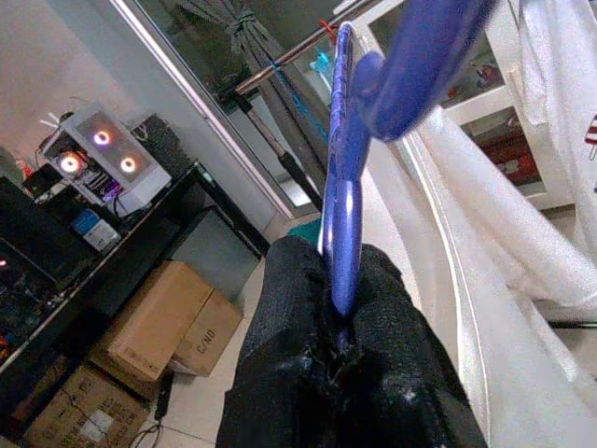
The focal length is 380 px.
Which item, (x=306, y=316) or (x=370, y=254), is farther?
(x=370, y=254)

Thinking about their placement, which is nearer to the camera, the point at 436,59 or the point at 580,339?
the point at 436,59

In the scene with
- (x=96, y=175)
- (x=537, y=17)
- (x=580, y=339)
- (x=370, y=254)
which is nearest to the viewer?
(x=370, y=254)

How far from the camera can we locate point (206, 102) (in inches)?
67.28

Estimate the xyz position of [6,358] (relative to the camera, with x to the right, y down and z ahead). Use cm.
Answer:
(-81.5, 38.0, 103.9)

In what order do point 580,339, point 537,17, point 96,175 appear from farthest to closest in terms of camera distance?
point 96,175, point 580,339, point 537,17

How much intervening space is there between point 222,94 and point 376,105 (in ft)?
2.333

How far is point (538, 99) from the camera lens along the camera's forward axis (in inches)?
23.03

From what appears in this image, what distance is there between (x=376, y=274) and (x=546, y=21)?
0.608 m

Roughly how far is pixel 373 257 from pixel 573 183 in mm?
713

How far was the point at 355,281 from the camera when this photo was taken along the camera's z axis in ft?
0.232

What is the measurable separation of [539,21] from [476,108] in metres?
0.466

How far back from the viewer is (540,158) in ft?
3.211

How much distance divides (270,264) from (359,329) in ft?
0.084

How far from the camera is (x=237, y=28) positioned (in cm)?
131.2

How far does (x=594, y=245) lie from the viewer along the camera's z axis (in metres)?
0.667

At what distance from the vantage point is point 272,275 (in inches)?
3.00

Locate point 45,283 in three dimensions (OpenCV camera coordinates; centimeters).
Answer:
(-83.7, 20.3, 122.6)

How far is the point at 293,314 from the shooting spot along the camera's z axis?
0.064 meters

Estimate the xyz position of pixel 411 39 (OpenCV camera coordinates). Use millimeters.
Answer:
(17, -28, 58)

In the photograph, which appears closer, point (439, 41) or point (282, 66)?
point (439, 41)

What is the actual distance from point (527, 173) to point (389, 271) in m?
1.203

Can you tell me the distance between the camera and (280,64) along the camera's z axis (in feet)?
2.119
